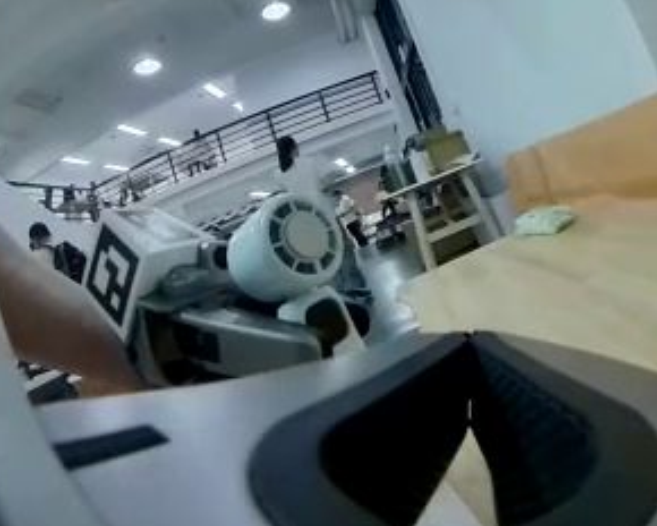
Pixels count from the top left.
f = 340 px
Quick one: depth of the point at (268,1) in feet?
15.8

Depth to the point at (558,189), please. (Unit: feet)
3.7

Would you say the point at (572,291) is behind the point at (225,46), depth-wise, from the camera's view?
no

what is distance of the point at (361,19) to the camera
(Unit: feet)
16.2

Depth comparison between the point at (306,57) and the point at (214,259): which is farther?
point at (306,57)

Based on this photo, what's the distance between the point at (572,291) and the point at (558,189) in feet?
2.9

